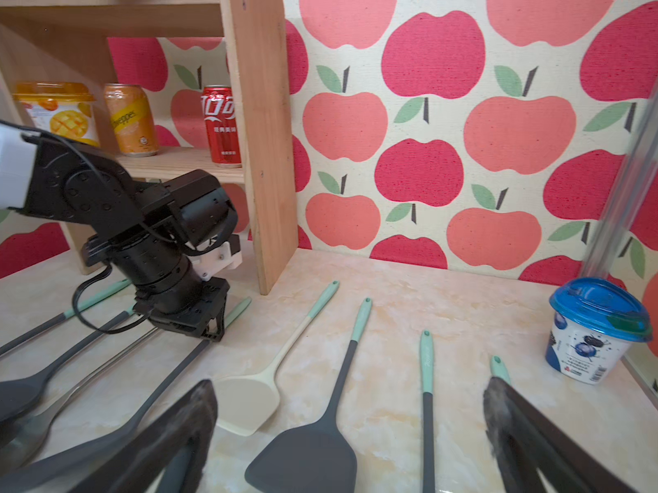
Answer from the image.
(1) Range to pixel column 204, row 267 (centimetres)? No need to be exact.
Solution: 35
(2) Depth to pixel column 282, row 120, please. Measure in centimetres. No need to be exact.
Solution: 53
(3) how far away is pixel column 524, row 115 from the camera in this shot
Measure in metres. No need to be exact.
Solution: 0.49
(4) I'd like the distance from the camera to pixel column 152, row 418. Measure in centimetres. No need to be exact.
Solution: 34
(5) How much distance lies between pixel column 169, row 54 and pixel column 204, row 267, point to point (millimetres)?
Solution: 558
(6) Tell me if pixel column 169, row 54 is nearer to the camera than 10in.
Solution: No.
